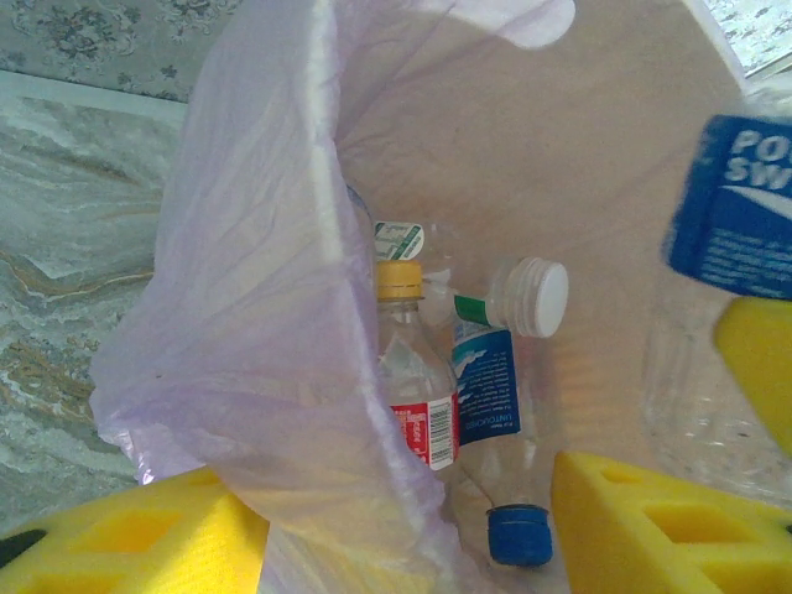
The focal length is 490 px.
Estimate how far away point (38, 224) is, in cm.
30.0
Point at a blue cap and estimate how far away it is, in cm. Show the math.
Position in the image: (521, 538)
Opposite edges: (519, 504), (521, 564)
Size in the image = sqrt((521 - 519)**2 + (564 - 504)**2) = 60 px
Physical size ~ 3.0 cm
Distance = focal length * physical size / size in the image = 490 * 3.0 / 60 = 24.5 cm
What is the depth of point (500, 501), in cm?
27.5
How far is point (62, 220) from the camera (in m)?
0.308
